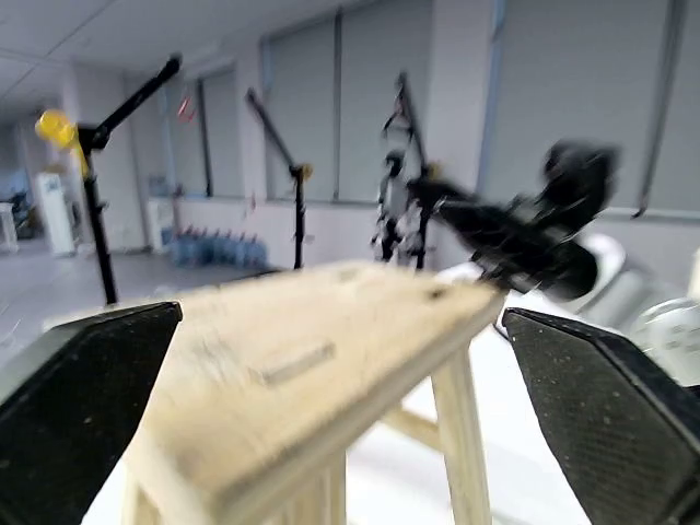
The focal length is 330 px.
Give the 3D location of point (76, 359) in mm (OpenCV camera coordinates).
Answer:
(-50, 13, 61)

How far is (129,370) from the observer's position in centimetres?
7.5

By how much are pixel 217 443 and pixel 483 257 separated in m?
0.201

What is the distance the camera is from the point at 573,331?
0.070 m

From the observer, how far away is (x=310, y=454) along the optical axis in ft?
0.350

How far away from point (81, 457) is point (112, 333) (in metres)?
0.024

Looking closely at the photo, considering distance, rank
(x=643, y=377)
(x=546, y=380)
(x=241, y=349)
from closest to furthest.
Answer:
(x=643, y=377) < (x=546, y=380) < (x=241, y=349)

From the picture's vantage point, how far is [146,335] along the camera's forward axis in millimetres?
81

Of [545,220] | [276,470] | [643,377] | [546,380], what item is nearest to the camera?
[643,377]

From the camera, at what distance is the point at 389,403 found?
0.452 ft

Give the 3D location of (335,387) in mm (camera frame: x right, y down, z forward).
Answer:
(-5, 38, 123)

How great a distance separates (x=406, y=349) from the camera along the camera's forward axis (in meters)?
0.165

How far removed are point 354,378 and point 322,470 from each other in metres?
0.033

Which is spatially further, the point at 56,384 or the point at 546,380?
the point at 546,380

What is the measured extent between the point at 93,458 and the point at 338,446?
7.0cm

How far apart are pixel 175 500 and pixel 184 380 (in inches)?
1.69

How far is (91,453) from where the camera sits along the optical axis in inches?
2.51

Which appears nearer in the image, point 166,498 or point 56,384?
point 56,384

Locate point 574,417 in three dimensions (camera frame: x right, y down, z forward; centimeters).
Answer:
(4.5, 2.6, 6.7)

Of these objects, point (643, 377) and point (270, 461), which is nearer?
point (643, 377)

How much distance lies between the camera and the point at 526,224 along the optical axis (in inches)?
8.99

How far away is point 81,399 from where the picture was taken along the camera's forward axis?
2.42 inches

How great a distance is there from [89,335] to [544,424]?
9.9cm
